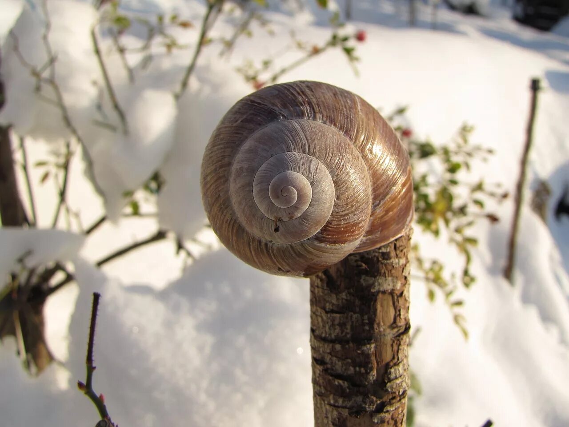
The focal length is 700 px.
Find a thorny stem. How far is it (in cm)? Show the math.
Location: (61, 107)
Endpoints: (13, 32), (102, 195)
Apparent span = √((102 − 13)² + (195 − 32)²) = 186 px
Real span ≈ 11.0 cm
Distance from the camera = focal length × real span ÷ apparent span = 700 × 11.0 ÷ 186 = 41.4 cm
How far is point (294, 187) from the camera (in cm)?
27.0
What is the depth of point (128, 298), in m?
0.393
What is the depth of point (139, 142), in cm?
41.1
